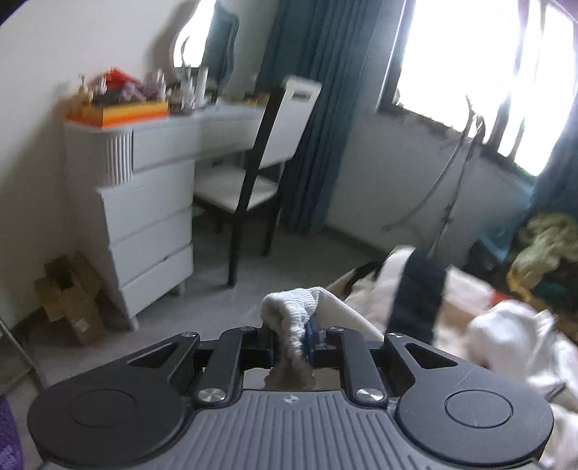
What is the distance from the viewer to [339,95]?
1.408 meters

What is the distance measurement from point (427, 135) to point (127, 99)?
1503mm

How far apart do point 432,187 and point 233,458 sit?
1569 millimetres

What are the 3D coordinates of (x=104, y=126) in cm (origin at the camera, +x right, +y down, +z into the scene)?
(-50.3, -34.2, 54.6)

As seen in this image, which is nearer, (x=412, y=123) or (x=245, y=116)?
(x=245, y=116)

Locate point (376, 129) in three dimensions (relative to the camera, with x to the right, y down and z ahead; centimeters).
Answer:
(52.4, -74.8, 147.7)

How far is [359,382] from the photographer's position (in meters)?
0.066

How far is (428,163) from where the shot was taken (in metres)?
1.399

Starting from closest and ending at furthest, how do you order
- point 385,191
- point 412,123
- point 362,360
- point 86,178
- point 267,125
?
point 362,360 → point 86,178 → point 267,125 → point 412,123 → point 385,191

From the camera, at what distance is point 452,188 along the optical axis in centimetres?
134.9

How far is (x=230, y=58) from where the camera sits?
1.190 metres

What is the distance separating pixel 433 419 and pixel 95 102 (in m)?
1.009

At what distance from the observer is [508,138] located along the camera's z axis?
1.161m

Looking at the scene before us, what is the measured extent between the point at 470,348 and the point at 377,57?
163.8cm

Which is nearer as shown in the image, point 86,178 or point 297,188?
point 86,178

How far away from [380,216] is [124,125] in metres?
1.507

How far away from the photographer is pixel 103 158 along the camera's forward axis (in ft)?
1.878

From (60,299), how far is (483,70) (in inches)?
97.99

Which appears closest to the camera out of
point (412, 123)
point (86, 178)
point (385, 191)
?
point (86, 178)

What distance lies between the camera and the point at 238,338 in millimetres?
96

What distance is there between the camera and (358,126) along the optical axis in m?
1.520

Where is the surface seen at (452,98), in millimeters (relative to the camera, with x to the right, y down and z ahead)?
(1010, -960, 1265)

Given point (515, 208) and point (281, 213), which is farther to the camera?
point (281, 213)
